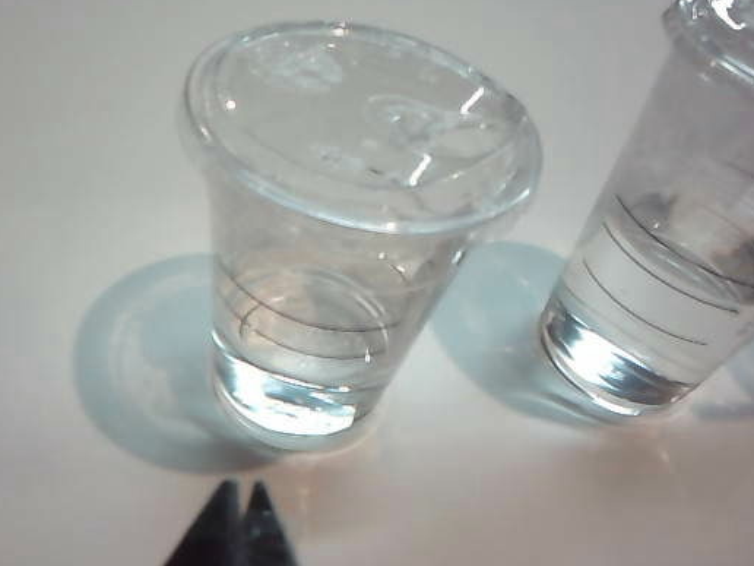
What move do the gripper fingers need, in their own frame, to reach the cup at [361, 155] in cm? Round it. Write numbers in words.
Two centimetres right, two centimetres up, nine centimetres forward.
